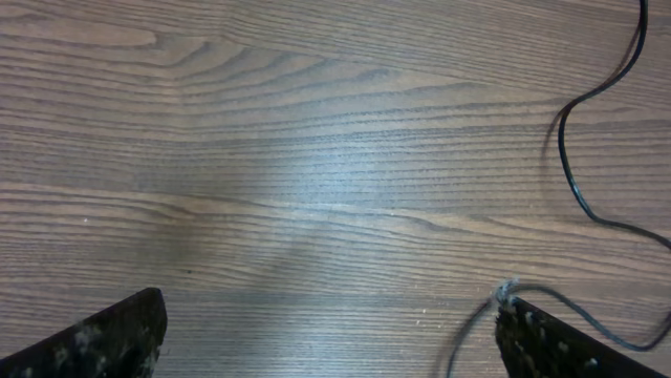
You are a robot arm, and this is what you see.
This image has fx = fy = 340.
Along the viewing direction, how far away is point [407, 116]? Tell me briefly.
In camera coordinates, point [407, 116] has a depth of 294 millimetres.
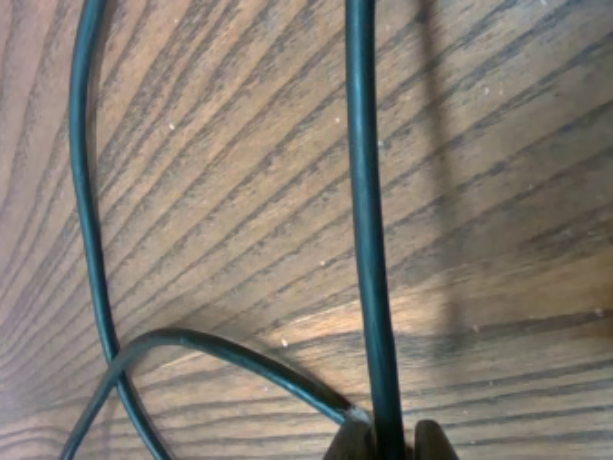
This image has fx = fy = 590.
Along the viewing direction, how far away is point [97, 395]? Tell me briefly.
In camera coordinates, point [97, 395] has a depth of 213 millimetres.
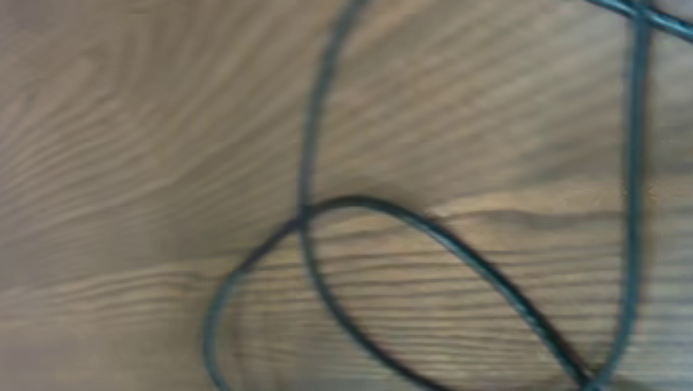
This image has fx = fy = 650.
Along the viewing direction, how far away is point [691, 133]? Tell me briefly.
In camera coordinates, point [691, 133] has a depth of 184 millimetres.
